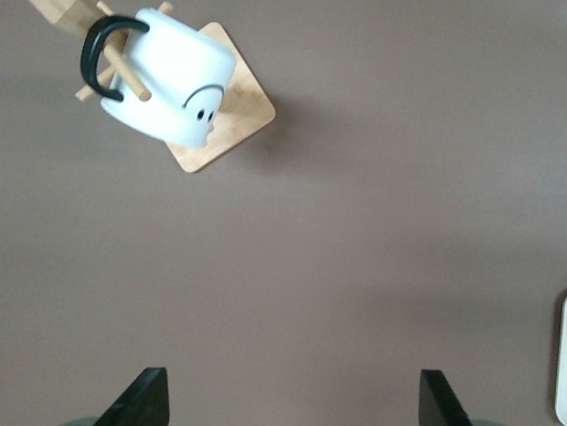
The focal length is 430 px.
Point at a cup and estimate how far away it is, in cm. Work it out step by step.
Location: (186, 68)
Edges: (128, 125), (179, 23)
Size in pixels = sqrt((179 - 128)^2 + (125 - 23)^2) = 114 px
True size: about 8.9 cm
Depth = focal length * true size / size in pixels = 430 * 8.9 / 114 = 33.6 cm
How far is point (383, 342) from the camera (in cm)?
64.7
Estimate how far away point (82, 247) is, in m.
0.648
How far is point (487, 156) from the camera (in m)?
0.616
